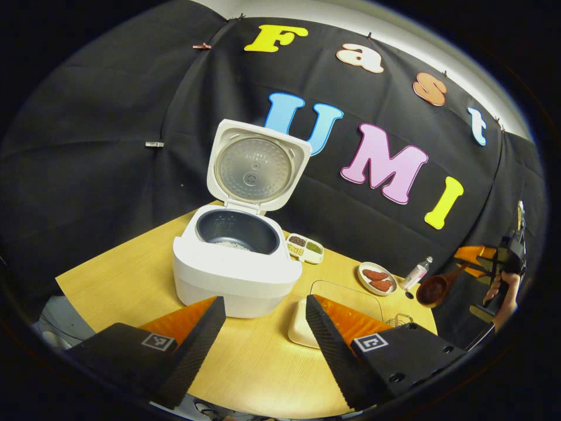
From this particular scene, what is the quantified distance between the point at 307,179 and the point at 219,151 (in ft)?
1.488

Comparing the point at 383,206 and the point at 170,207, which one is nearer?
the point at 383,206

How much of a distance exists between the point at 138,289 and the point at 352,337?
0.444 metres

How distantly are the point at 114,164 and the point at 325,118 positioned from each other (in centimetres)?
95.7

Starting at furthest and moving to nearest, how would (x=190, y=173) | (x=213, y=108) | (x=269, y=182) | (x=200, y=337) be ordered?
(x=190, y=173), (x=213, y=108), (x=269, y=182), (x=200, y=337)

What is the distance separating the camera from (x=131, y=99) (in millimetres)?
454

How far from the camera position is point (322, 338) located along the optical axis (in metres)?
0.094

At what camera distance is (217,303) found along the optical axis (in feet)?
0.414

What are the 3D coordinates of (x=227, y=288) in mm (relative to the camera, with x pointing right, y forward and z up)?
(-82, 264, -141)

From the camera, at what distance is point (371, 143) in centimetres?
68.0

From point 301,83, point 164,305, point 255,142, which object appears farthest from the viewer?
point 301,83

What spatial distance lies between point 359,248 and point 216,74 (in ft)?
3.942

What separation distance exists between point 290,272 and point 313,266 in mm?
377

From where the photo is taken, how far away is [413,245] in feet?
2.441

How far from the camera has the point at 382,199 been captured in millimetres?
735

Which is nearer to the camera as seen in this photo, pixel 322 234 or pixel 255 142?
pixel 255 142

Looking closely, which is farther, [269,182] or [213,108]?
[213,108]

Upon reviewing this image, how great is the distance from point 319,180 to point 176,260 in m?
0.673

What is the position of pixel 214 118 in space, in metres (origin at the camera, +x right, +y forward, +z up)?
(-0.305, 0.759, 0.504)

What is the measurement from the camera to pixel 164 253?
44.1 cm

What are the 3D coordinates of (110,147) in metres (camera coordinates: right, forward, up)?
(-0.705, 0.495, 0.315)

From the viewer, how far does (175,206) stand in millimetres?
916

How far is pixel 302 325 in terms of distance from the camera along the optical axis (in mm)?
342
